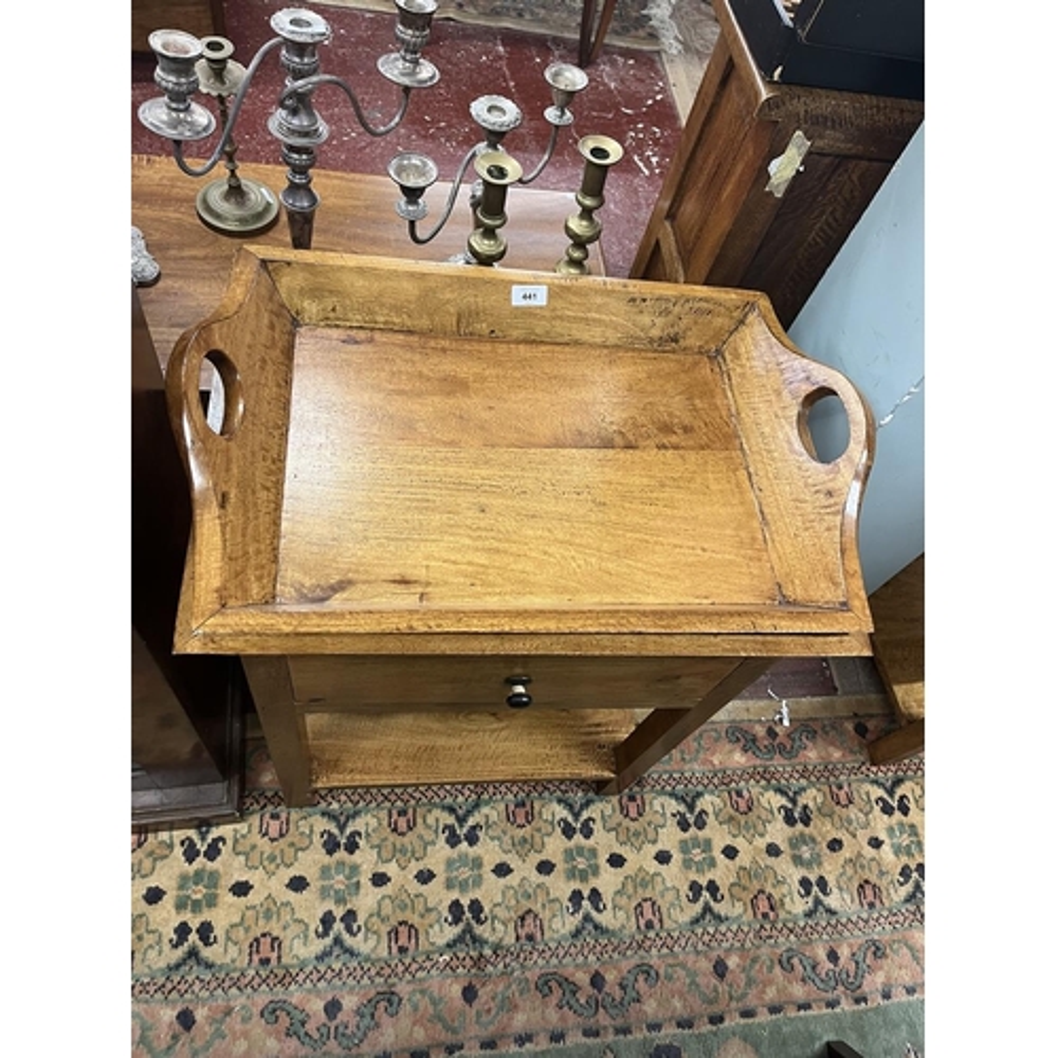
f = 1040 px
Question: Looking at the wooden serving tray, how wide is it? No need to be exact.
Answer: 65 cm.

Question: In the real world, how long is the side table drawer? No need to be exact.
Answer: 42 cm.

